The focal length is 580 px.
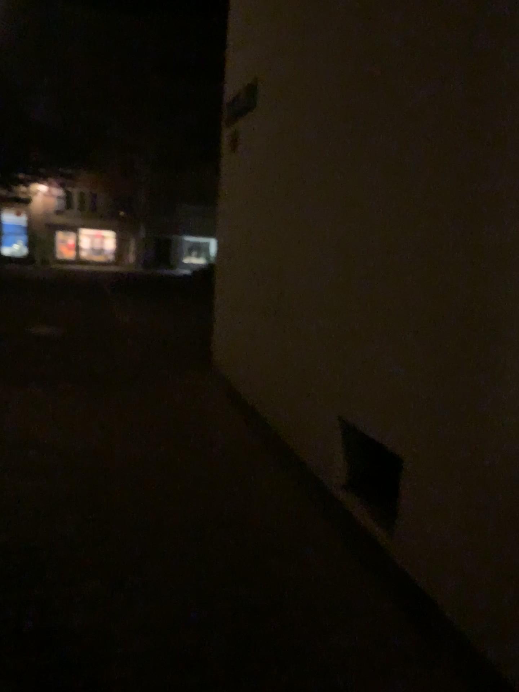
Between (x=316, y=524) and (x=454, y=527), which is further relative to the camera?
(x=316, y=524)

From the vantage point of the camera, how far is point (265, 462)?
12.4ft

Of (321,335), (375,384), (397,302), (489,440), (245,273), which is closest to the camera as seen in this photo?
(489,440)

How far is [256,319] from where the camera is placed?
14.6 feet

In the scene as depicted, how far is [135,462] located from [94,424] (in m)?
0.80

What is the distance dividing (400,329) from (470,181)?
0.68 m

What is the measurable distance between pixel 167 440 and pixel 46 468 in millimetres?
842

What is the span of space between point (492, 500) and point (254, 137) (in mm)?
3490

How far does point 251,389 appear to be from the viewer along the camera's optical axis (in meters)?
4.57

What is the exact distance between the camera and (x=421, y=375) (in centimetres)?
229

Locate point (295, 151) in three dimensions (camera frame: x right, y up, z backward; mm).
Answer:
(230, 1185, -3705)

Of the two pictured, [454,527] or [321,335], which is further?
[321,335]

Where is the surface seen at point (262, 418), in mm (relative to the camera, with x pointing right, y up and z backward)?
(28, -600, -4355)

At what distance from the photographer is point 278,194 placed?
398 cm

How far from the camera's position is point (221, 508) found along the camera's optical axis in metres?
3.14

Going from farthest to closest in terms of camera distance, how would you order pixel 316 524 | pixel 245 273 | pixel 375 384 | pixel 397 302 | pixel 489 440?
pixel 245 273, pixel 316 524, pixel 375 384, pixel 397 302, pixel 489 440

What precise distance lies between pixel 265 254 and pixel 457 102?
2.29 metres

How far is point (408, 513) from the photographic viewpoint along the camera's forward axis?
2369 mm

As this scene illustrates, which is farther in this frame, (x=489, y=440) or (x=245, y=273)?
(x=245, y=273)

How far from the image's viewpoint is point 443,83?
2170 millimetres

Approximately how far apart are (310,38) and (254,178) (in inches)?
49.2

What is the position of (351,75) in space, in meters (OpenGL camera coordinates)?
(0.47, 1.31, -2.92)

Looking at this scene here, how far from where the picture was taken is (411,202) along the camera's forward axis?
2.39 m
